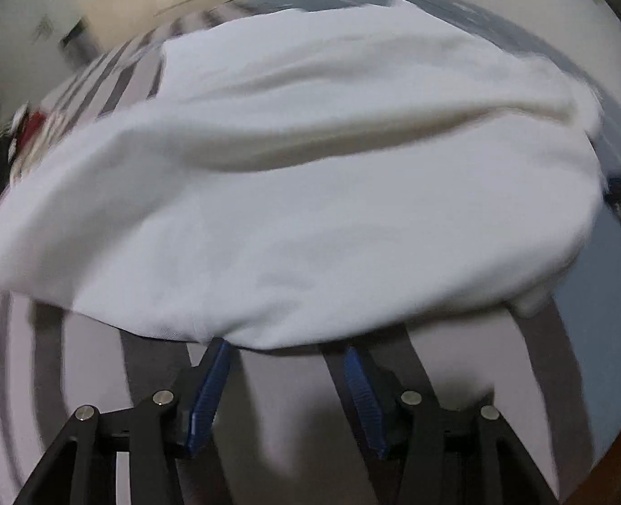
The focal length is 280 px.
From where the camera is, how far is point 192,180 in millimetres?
144

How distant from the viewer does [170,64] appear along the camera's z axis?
0.333 m

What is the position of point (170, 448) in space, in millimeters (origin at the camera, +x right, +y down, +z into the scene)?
(-38, 54, 56)

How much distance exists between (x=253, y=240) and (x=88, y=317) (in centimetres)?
11.8

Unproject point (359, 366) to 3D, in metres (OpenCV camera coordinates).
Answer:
(0.018, 0.040, 0.093)

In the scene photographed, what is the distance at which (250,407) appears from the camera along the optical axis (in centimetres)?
10.2

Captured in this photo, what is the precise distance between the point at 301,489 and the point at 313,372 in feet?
0.175

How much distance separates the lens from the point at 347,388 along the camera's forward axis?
0.345 ft

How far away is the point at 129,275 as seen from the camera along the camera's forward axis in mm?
126

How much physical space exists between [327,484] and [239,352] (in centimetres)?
7.1

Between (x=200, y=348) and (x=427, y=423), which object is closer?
(x=427, y=423)

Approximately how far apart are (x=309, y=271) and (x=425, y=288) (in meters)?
0.050

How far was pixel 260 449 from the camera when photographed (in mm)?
93

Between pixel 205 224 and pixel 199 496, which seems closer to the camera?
pixel 199 496

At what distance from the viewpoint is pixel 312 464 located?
0.291ft

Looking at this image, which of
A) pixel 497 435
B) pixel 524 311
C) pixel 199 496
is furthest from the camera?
pixel 524 311

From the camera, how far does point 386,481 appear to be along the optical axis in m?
0.082

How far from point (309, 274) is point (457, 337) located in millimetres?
75

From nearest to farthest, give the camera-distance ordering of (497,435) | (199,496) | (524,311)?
(497,435) → (199,496) → (524,311)

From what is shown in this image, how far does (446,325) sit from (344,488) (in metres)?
0.085

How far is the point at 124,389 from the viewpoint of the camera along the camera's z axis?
4.13 inches

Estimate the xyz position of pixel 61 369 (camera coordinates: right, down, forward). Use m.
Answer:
(-0.159, 0.072, 0.112)

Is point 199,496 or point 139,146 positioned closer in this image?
point 199,496
